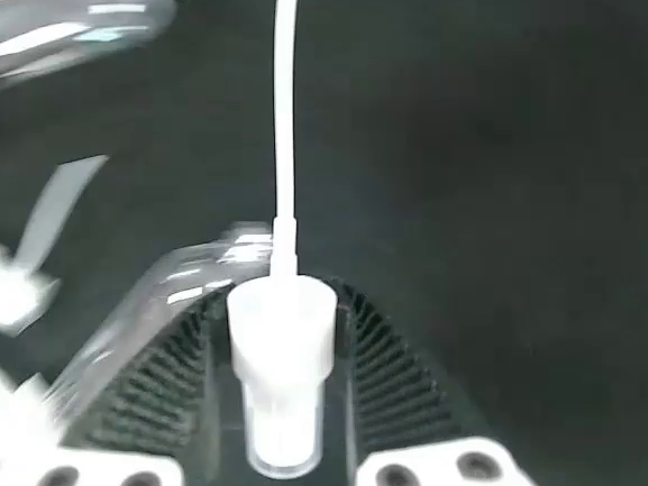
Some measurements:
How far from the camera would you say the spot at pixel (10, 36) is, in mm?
Around 172 mm.
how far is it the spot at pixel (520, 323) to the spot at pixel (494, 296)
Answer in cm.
Around 1.7 cm.
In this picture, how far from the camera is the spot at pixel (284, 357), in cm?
Around 11.5 cm.
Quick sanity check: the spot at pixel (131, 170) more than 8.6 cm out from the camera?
Yes.
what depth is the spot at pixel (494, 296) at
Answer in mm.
Around 232 mm.
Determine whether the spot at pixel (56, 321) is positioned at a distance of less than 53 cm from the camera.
Yes.
